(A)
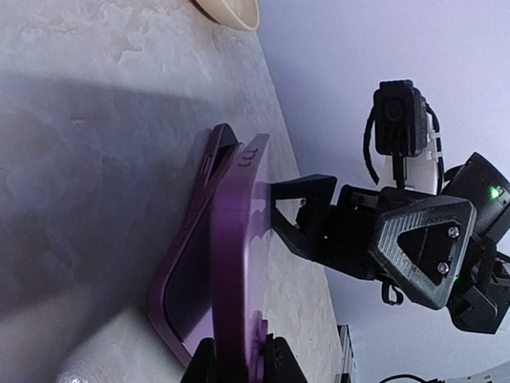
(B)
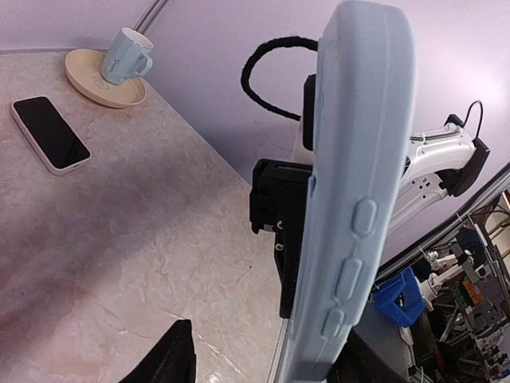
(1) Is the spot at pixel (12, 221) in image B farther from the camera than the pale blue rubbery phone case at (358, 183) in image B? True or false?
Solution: true
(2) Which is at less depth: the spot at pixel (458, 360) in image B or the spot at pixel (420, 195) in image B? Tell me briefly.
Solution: The spot at pixel (420, 195) in image B, it seems.
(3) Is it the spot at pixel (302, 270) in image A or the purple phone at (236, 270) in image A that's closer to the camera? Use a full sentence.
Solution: The nearer one is the purple phone at (236, 270) in image A.
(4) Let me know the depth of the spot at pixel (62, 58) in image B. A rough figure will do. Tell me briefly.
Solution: Estimated at 451 mm.
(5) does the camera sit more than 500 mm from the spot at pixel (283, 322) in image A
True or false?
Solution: false
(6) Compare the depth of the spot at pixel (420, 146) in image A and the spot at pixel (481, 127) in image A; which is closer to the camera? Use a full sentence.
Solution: The nearer one is the spot at pixel (420, 146) in image A.
